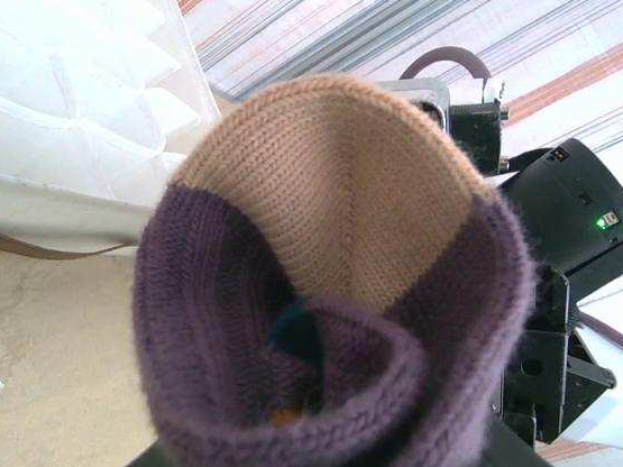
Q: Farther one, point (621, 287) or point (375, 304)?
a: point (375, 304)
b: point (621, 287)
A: b: point (621, 287)
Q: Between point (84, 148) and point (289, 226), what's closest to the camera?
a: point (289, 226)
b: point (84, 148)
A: a: point (289, 226)
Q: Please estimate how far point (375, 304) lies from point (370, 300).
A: 0.1 cm
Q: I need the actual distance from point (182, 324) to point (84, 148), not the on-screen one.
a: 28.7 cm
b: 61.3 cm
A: a: 28.7 cm
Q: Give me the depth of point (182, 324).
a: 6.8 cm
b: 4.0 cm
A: a: 6.8 cm
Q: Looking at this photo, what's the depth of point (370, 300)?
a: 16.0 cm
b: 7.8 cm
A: b: 7.8 cm
